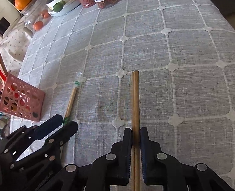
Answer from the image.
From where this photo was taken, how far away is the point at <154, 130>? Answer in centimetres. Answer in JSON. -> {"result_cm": 14}
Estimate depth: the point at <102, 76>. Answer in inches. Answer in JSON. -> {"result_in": 8}
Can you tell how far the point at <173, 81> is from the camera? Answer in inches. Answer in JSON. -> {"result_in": 6}
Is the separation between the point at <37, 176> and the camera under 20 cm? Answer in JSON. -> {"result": true}
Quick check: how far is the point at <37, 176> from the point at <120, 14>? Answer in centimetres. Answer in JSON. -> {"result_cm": 29}
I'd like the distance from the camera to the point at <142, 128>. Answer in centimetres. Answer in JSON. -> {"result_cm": 12}
